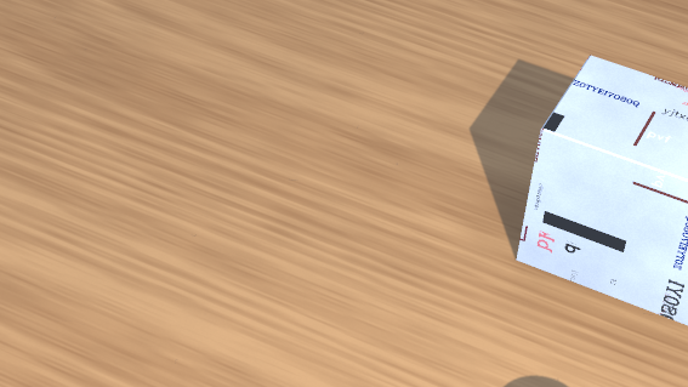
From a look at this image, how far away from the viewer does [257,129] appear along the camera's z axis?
831 mm

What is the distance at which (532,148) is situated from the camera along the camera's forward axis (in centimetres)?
83.3

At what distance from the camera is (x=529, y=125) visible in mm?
846

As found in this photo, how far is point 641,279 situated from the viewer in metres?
0.744

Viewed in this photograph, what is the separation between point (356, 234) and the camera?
77.9 cm

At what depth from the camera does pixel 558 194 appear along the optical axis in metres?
0.737

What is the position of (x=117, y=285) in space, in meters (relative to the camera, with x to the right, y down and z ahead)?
(-0.102, 0.041, 0.745)

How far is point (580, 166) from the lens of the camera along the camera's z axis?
0.721 metres

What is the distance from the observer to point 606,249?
743 millimetres

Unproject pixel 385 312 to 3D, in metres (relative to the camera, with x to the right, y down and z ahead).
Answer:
(0.018, 0.053, 0.744)

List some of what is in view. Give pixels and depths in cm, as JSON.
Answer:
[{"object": "box", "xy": [686, 205], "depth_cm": 70.8}]
